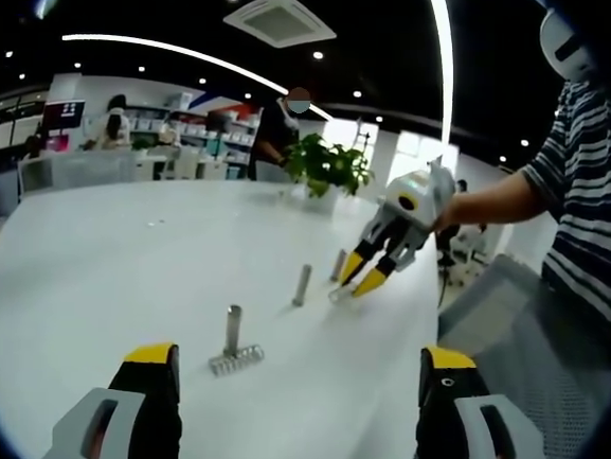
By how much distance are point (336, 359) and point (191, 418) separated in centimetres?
15.8

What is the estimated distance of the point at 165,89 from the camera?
139.42 inches

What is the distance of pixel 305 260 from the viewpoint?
1.467 feet

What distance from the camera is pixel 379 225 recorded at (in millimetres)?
303

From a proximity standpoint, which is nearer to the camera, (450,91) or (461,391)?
(461,391)

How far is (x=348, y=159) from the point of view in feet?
2.83

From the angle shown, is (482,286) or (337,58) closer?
(482,286)

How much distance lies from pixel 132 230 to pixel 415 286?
2.041ft

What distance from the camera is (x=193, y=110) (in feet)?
13.91

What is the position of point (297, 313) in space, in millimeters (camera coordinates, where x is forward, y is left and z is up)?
(276, 11, -108)

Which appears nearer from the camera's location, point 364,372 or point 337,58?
point 364,372

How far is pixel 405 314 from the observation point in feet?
1.06

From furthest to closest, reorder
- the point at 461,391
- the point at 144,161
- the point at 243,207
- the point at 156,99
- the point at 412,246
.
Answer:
the point at 156,99 > the point at 144,161 > the point at 243,207 > the point at 412,246 > the point at 461,391

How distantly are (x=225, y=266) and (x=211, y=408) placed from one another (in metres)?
0.24

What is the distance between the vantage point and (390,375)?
194 millimetres

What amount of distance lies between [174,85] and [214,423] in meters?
5.69

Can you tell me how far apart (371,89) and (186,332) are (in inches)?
183.82

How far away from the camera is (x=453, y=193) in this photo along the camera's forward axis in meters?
0.23

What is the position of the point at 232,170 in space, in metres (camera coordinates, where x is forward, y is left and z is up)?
(4.729, 1.624, 1.343)

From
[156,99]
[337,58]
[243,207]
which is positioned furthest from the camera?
[156,99]

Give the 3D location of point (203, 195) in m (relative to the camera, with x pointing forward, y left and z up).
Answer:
(0.805, 0.394, 0.136)

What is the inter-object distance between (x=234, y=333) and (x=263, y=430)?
8.9cm

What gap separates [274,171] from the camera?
153.7 centimetres
